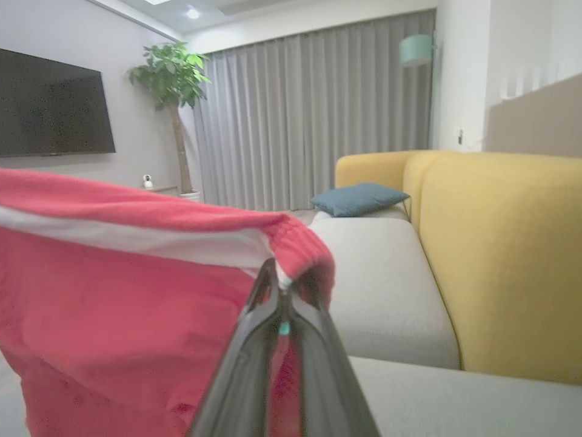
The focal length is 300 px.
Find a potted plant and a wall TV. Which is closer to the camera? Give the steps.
Potted plant: at (170, 78), depth ≈ 317.0 cm
Wall TV: at (18, 101), depth ≈ 204.5 cm
Depths: 204.5 < 317.0
Closer: wall TV
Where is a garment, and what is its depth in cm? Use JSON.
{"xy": [106, 303], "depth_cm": 13.1}
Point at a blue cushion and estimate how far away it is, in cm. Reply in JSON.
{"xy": [357, 199], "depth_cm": 175.9}
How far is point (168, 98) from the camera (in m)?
3.270
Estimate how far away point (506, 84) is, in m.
1.429
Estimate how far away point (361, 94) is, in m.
3.437
